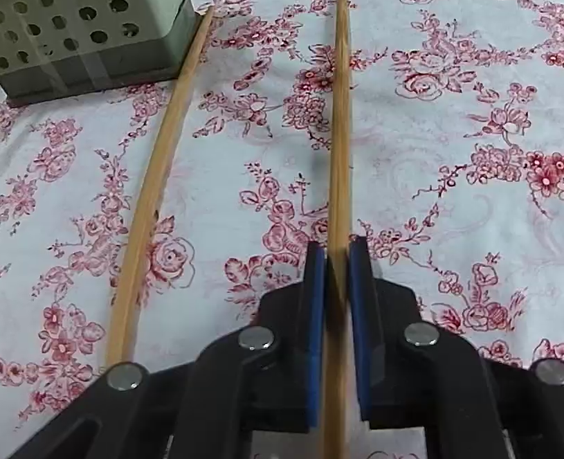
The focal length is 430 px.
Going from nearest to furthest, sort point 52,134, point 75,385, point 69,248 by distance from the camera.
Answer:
point 75,385, point 69,248, point 52,134

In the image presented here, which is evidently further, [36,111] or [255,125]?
[36,111]

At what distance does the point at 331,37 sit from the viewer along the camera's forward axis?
19.4 centimetres

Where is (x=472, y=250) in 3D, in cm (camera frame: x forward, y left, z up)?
(12.6, -6.0, -0.8)

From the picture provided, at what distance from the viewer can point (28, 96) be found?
0.212m

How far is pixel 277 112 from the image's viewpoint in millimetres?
172

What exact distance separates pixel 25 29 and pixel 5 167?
7.1 centimetres

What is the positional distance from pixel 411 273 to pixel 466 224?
26 millimetres

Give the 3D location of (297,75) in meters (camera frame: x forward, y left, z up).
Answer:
(0.182, -0.006, 0.069)

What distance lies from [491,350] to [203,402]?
84 mm

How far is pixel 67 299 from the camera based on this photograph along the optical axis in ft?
0.470

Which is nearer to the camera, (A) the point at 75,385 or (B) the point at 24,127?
(A) the point at 75,385

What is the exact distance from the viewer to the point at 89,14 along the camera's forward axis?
167 mm

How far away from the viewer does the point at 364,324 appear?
87 mm

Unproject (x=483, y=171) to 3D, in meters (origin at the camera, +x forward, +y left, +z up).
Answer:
(0.140, -0.072, 0.019)

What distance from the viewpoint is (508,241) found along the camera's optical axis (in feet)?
0.407

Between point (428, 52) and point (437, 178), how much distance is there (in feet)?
0.243

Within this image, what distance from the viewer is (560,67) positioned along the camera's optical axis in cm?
15.8

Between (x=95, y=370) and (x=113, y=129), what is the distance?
0.111 metres

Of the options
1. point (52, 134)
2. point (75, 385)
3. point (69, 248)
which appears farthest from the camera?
point (52, 134)

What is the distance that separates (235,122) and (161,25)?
0.200ft

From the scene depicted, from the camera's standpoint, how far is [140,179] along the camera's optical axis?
0.544 ft

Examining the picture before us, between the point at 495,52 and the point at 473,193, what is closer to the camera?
the point at 473,193
